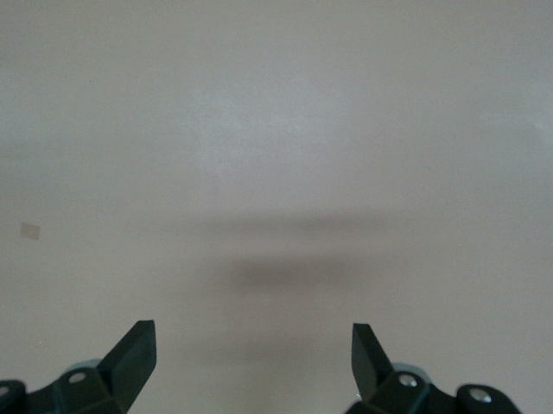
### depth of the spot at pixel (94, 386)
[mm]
Its depth is about 103 mm.

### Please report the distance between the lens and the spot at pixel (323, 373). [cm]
It's 57.8 cm away.

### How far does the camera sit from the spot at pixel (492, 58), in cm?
I'd estimate 52.6 cm.

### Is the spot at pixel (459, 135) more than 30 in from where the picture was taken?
No.

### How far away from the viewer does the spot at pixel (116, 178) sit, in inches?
Its depth is about 21.1 in.

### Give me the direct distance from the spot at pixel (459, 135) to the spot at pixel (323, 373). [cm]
Just about 46.0 cm.

